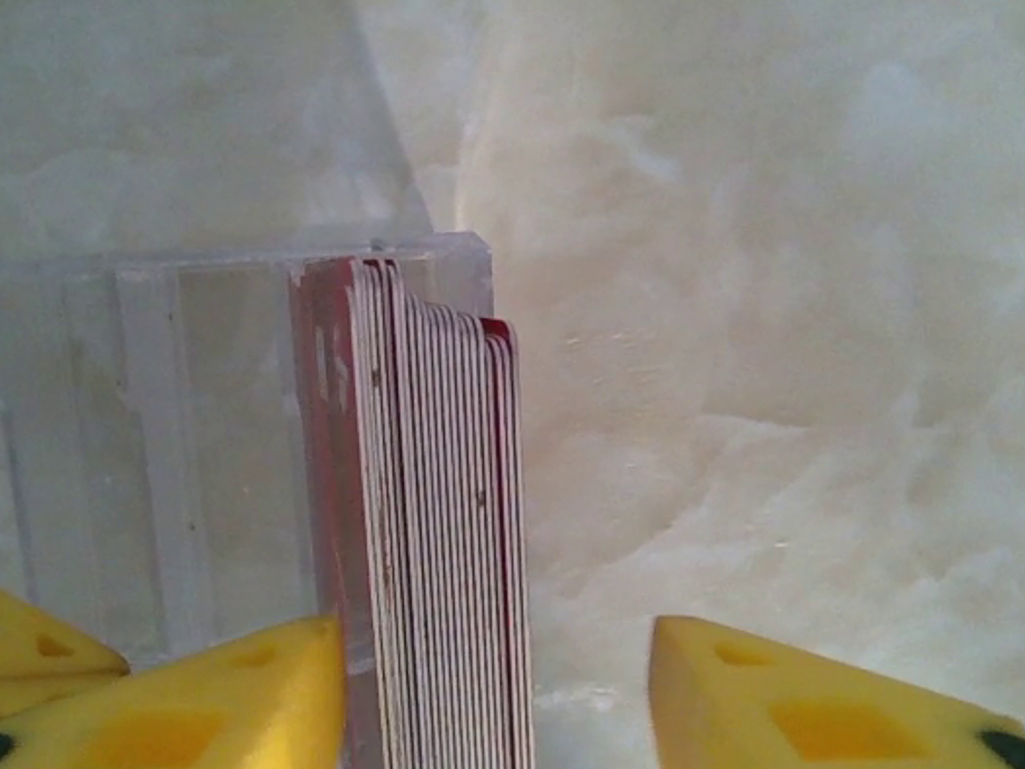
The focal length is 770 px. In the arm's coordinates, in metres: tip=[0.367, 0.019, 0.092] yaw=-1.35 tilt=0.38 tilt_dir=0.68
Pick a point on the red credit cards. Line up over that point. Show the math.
Red credit cards: pixel (434, 553)
Where the gripper would land: (503, 639)
Error right in the image ~ -0.008 m
Error up in the image ~ 0.011 m
Image right, in the arm's axes = (cos(yaw), sin(yaw)) = (cos(-1.35), sin(-1.35)) = (0.219, -0.976)
Image up, in the arm's axes = (-sin(yaw), cos(yaw)) = (0.976, 0.219)
Move = error right * image right + error up * image up = -0.008 * (0.219, -0.976) + 0.011 * (0.976, 0.219) = (0.009, 0.010) m
New position = tip + move = (0.367, 0.019) + (0.009, 0.010) = (0.376, 0.029) m
Length of the move = sqrt(0.009**2 + 0.010**2) = 0.013 m
Lined up to begin with (within 0.02 m)? 0.013 < 0.02, so yes
